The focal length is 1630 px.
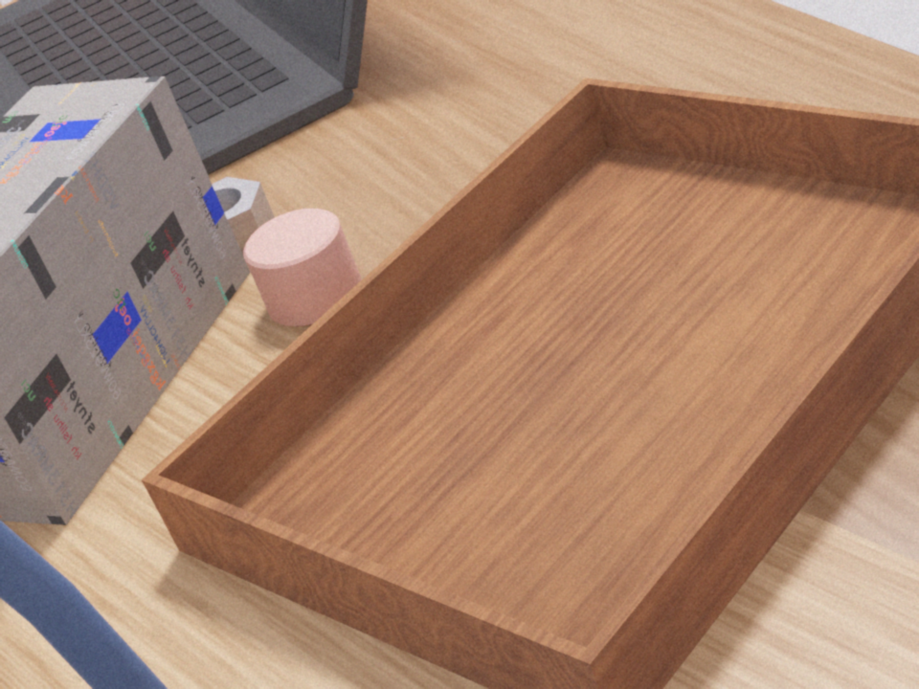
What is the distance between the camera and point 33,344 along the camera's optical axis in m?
0.605

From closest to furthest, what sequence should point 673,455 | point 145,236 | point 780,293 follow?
point 673,455 < point 780,293 < point 145,236

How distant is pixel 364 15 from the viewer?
0.820m

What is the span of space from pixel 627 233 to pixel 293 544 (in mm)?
218

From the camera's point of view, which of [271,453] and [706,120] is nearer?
[271,453]

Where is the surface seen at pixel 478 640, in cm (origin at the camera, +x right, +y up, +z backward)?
(0.5, -8.7, -48.0)

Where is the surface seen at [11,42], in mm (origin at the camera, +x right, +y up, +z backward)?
(-278, 187, -1013)

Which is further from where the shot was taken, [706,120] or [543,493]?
[706,120]

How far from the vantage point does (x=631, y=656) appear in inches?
18.13

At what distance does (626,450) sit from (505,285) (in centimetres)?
12.4

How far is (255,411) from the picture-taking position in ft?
1.967

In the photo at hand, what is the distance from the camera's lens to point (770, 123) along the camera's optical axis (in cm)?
65.6

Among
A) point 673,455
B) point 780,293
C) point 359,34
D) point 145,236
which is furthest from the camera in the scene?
point 359,34

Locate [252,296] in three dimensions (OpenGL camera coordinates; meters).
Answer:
(-0.091, 0.021, -0.717)

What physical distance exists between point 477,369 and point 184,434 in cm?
12.2

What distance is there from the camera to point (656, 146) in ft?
2.315

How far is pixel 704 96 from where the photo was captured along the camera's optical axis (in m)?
0.671

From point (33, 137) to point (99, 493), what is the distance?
0.148 meters

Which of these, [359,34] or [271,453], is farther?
[359,34]

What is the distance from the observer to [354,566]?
50.4 cm

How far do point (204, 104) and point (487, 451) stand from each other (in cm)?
35.4

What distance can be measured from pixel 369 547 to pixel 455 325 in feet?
0.402

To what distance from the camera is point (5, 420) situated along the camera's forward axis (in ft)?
1.940
